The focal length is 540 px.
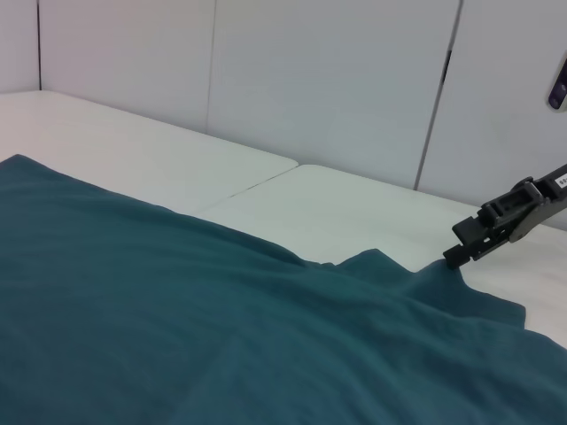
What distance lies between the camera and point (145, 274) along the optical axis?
48.1 centimetres

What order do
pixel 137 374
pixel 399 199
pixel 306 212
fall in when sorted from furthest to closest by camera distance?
pixel 399 199 > pixel 306 212 > pixel 137 374

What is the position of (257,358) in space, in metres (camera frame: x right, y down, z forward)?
(-0.015, 0.103, 0.393)

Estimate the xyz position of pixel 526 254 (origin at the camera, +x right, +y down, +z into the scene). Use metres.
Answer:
(0.299, 0.046, 0.653)

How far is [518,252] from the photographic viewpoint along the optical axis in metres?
0.66

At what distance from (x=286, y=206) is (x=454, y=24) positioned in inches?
13.53

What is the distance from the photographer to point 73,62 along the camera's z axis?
105.4cm

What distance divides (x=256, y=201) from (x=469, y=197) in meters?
0.33

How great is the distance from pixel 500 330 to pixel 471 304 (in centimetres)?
5.7

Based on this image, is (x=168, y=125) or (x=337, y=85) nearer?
(x=337, y=85)

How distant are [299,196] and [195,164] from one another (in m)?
0.17

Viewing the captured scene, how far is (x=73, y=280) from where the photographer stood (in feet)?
1.50

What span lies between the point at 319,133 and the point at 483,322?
0.49m

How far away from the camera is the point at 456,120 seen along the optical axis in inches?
30.62

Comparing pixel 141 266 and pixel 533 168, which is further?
pixel 533 168

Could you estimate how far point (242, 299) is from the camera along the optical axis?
1.516ft

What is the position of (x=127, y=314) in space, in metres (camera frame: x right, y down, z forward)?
(-0.117, 0.077, 0.422)

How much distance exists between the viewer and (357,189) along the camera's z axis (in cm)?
79.9

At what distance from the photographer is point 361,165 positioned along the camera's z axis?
0.86m

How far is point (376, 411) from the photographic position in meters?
0.36

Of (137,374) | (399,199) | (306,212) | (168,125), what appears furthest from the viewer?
(168,125)

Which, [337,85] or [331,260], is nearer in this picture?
[331,260]

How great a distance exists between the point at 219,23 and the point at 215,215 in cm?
41.5
